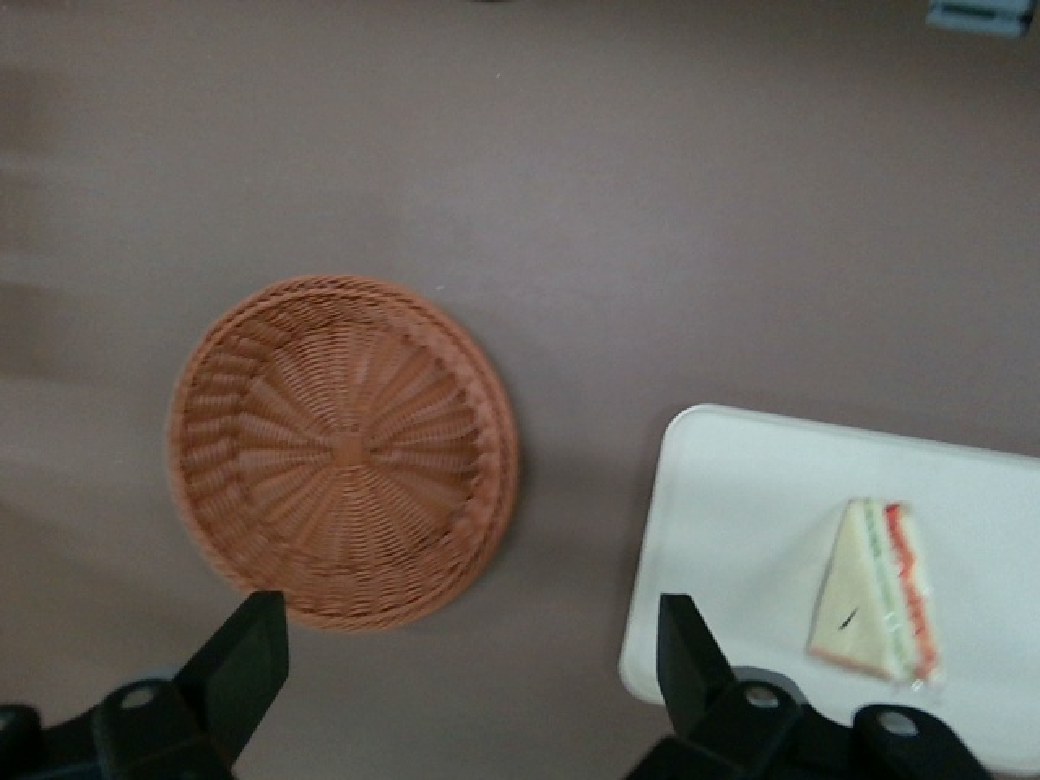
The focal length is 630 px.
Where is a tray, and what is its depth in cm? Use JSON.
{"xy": [732, 538], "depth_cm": 54.1}
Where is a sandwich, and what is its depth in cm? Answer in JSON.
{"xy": [878, 593], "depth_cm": 53.3}
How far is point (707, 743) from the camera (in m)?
0.090
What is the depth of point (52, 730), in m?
0.104
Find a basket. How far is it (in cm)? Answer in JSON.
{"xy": [343, 447], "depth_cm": 55.0}
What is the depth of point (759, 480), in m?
0.534
